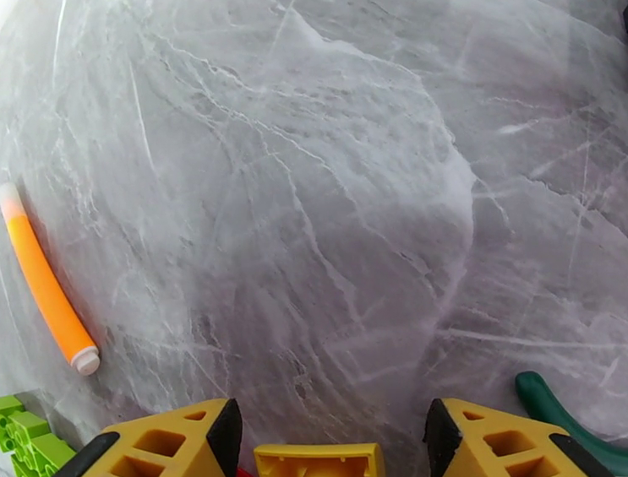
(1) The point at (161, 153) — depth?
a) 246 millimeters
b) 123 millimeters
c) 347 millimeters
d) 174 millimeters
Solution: b
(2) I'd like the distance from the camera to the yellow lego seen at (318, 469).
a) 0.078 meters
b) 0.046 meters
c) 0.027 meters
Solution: a
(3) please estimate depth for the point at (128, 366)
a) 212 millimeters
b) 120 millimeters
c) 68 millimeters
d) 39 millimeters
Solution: b
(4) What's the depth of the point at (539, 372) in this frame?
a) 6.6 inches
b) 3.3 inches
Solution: b
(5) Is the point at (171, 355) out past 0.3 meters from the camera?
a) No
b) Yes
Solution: a
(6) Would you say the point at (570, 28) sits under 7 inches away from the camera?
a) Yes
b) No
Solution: a
